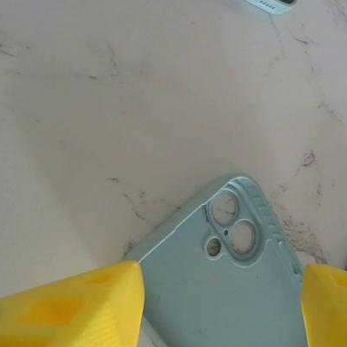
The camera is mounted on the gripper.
Input: Across and up/down, how far is the pale blue case at column 214, row 307 from where the TCP is pointing? Roughly is fine.
Output: left: 0 inches; down: 2 inches
Input: Along the approach direction, how far is the pale blue case at column 214, row 307 past the fingertips? Roughly is fine.
Output: 1 inch
